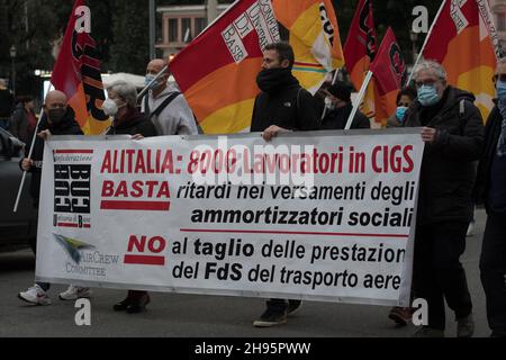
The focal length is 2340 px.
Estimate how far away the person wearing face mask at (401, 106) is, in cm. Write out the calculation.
Edge pixels: (410, 86), (392, 127)
Real span ≈ 41.5 cm
Span in pixels = √((410 - 392)² + (127 - 86)²) = 45 px
Distance = focal length · real span / span in pixels = 2340 · 41.5 / 45 = 2158.0 cm
